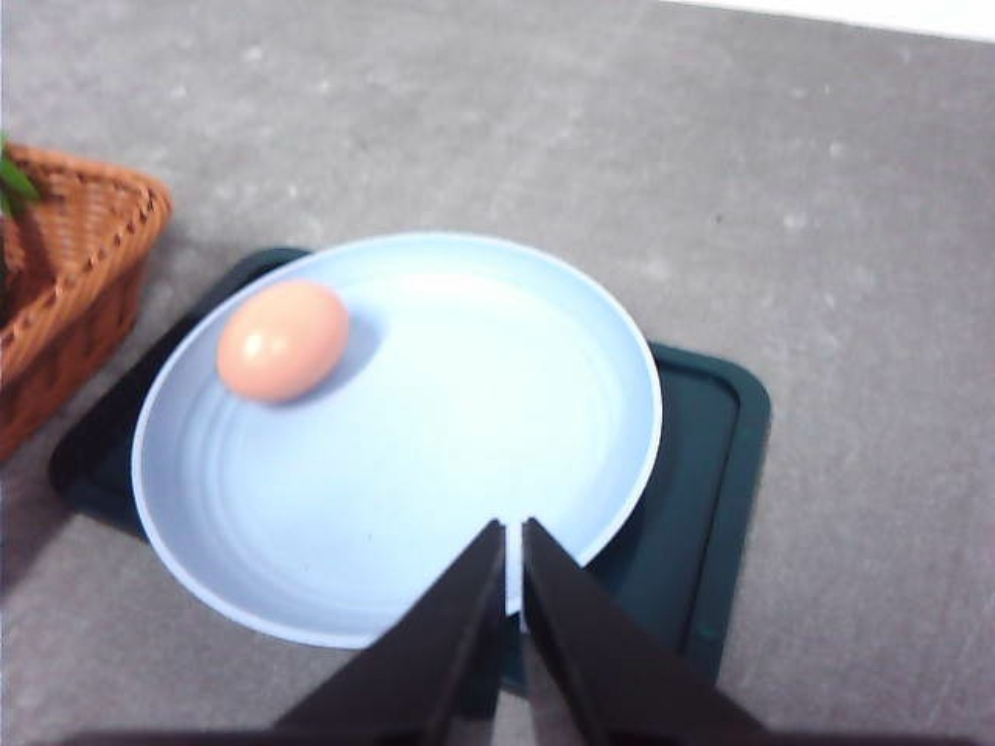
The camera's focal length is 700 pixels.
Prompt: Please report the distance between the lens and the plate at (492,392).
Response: roughly 300mm

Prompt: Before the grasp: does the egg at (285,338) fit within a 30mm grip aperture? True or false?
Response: false

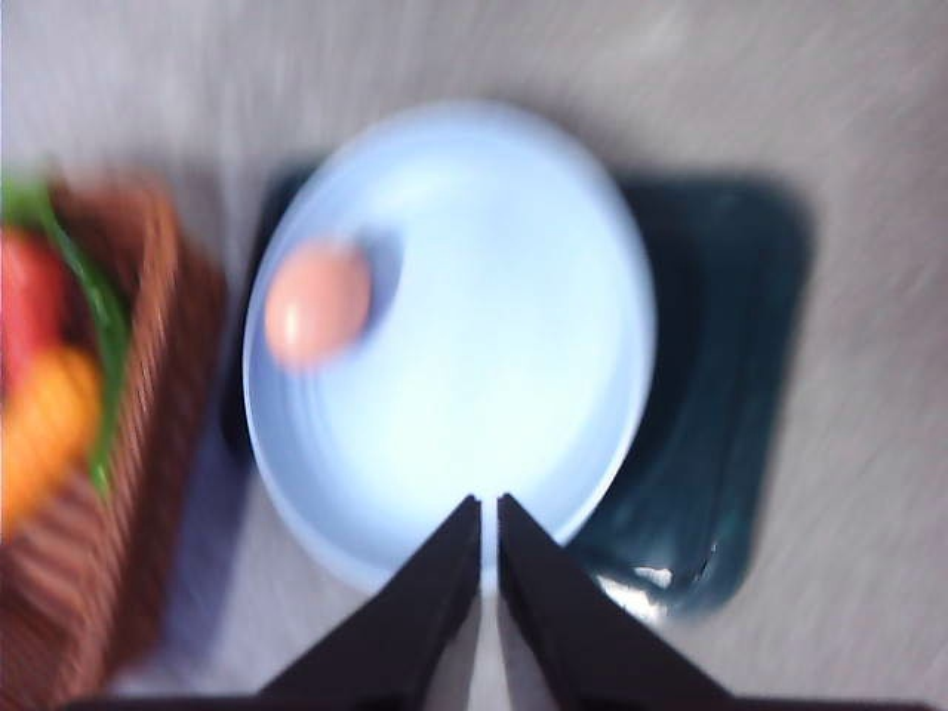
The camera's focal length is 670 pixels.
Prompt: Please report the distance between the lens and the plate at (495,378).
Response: roughly 279mm

